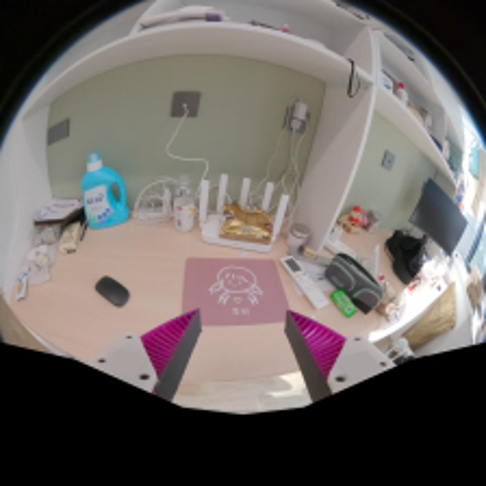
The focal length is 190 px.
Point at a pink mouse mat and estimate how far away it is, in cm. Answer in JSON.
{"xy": [233, 287], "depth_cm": 47.6}
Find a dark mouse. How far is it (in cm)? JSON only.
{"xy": [111, 289], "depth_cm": 36.6}
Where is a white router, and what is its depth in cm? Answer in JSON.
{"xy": [239, 244], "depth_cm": 58.0}
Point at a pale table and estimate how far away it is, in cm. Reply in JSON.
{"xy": [148, 291], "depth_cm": 41.6}
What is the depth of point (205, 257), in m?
0.543
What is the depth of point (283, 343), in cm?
37.3
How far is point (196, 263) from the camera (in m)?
0.518
